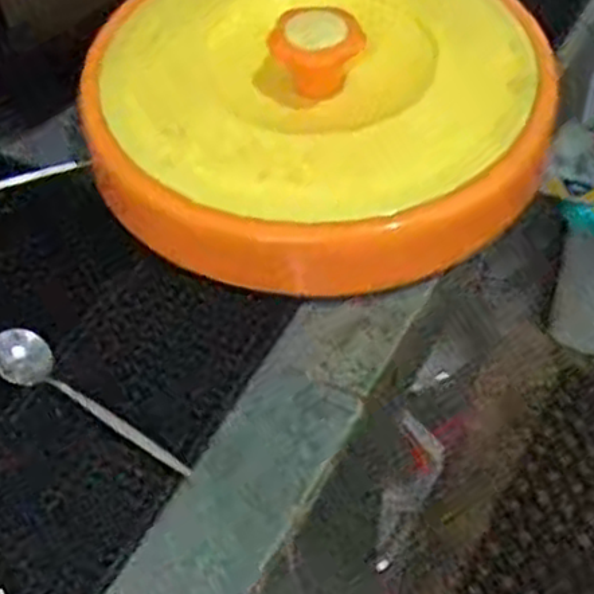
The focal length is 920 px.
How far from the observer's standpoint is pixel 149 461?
46.6 cm

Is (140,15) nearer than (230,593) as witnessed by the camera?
No

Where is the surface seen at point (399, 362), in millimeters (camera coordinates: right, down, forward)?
(58, 37, 512)

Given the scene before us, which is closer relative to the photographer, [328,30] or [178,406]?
[178,406]

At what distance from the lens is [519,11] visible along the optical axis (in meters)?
0.609

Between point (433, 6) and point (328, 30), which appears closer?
point (328, 30)

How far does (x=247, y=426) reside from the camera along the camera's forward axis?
1.592 ft

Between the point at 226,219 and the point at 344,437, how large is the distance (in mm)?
139

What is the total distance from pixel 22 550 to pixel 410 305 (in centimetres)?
24.3

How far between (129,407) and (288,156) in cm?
17.2

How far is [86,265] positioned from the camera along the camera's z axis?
54.9 cm

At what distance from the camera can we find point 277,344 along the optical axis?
1.697 feet

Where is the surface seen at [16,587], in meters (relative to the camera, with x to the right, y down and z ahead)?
(-0.133, 0.138, 0.437)

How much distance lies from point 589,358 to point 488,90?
1147mm

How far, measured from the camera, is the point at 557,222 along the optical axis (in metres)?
1.481

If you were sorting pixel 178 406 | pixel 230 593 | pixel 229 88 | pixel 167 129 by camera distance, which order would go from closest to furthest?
pixel 230 593 < pixel 178 406 < pixel 167 129 < pixel 229 88

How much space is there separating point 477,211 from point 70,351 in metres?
0.240

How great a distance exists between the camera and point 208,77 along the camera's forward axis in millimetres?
602

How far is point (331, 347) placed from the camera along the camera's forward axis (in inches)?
20.37

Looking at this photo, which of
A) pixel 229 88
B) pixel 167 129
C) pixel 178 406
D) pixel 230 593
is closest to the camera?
pixel 230 593

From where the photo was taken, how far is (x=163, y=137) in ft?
1.762

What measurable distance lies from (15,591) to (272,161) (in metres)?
0.268

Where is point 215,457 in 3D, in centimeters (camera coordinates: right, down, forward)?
(-4.2, 8.3, 47.1)
